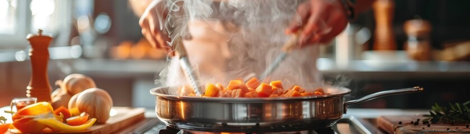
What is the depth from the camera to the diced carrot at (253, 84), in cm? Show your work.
Edges: (257, 78), (248, 87)
Physical size across the line of sight ≈ 2.8 cm
Size in pixels = √((257 − 248)² + (87 − 78)²) = 13 px
Focal length ≈ 520 px
Depth = focal length × physical size / size in pixels = 520 × 2.8 / 13 = 112.0 cm
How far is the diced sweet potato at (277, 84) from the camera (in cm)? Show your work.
Edges: (269, 84), (283, 87)
Physical size across the line of sight ≈ 2.8 cm
Size in pixels = √((283 − 269)² + (87 − 84)²) = 14 px
Depth = focal length × physical size / size in pixels = 520 × 2.8 / 14 = 104.0 cm
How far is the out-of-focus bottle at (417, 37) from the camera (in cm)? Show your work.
Edges: (418, 18), (418, 60)
Physical size across the line of sight ≈ 28.7 cm
Size in pixels = 60 − 18 = 42 px
Depth = focal length × physical size / size in pixels = 520 × 28.7 / 42 = 355.3 cm
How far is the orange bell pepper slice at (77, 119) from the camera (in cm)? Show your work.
Edges: (66, 123), (89, 115)
Physical size across the line of sight ≈ 5.0 cm
Size in pixels = √((89 − 66)² + (123 − 115)²) = 24 px
Depth = focal length × physical size / size in pixels = 520 × 5.0 / 24 = 108.3 cm
